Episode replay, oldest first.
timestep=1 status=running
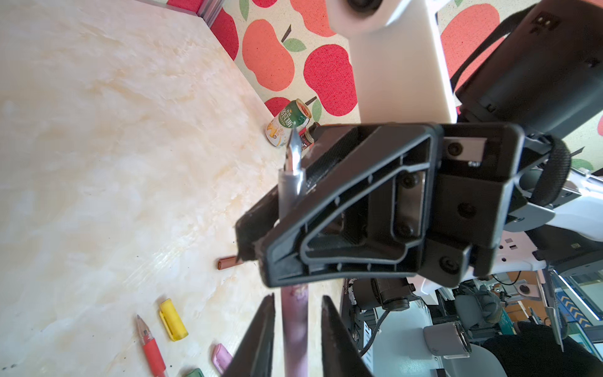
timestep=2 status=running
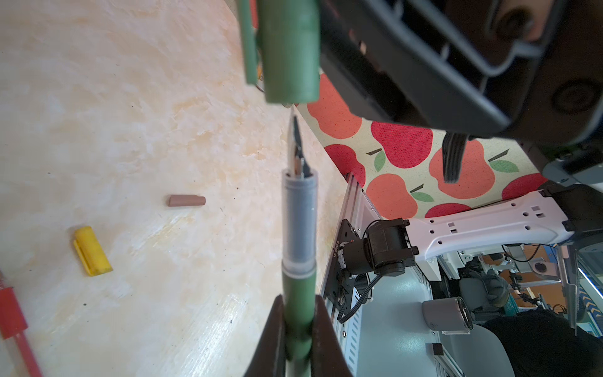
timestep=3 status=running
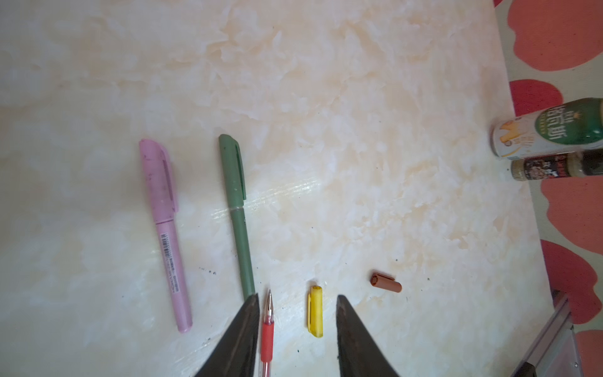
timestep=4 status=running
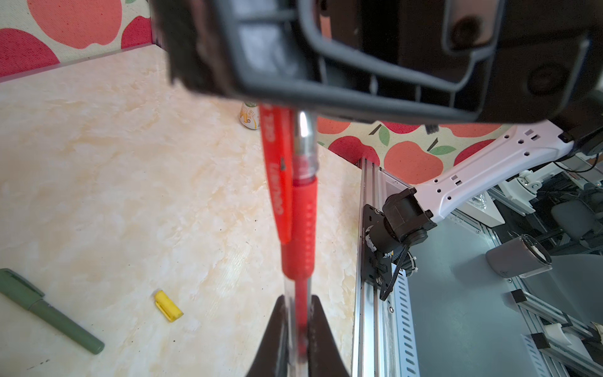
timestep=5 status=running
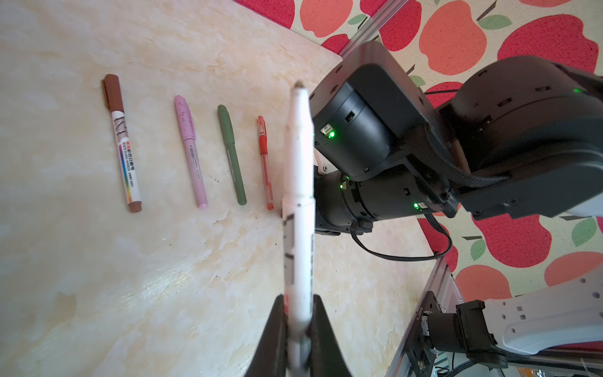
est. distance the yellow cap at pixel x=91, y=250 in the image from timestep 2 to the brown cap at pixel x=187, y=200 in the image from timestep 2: 94 millimetres.
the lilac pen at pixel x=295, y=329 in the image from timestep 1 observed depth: 95 millimetres.
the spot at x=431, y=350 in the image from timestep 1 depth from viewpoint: 705 millimetres.
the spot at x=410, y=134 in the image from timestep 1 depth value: 83 millimetres.
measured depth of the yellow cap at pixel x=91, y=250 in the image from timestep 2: 178 millimetres.
